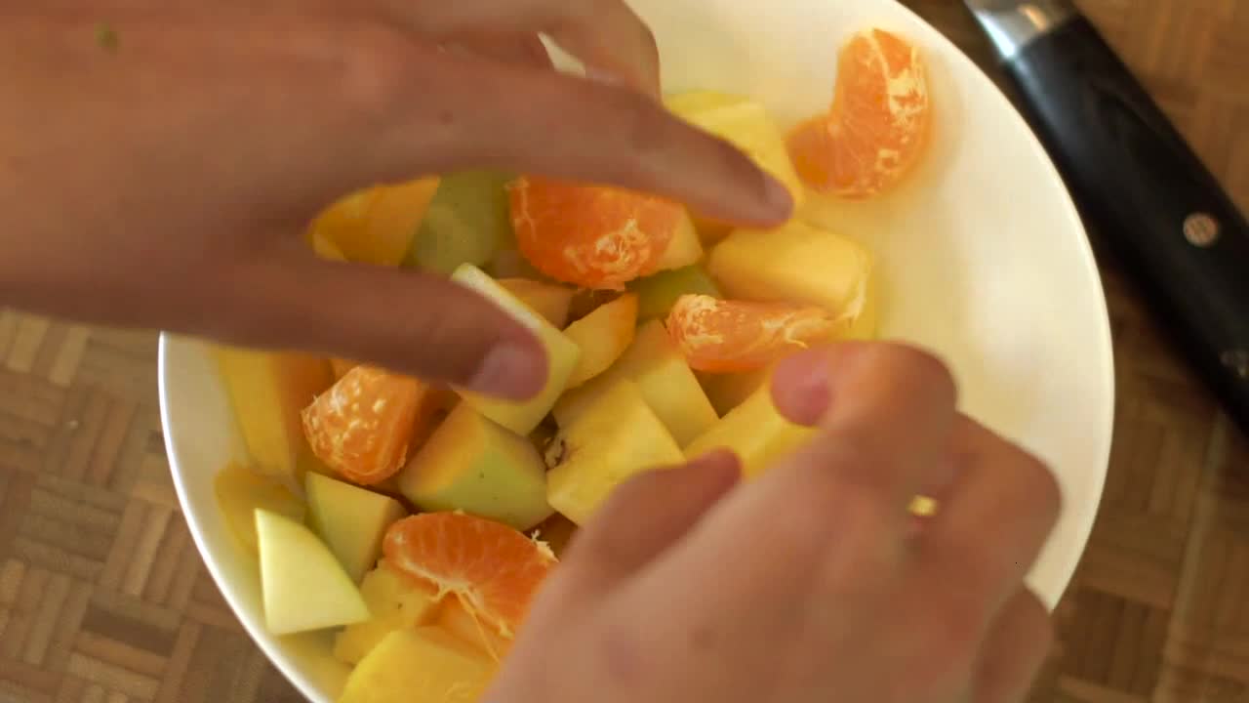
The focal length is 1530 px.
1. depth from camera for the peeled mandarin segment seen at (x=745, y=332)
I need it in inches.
12.4 inches
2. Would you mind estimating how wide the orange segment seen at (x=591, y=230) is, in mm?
21 millimetres
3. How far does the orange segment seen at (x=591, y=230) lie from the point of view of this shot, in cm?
31.6 centimetres
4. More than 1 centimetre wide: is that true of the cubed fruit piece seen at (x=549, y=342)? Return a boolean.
true
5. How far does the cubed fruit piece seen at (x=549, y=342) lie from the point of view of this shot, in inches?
12.0 inches
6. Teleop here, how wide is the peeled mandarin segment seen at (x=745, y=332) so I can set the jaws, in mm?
14 millimetres
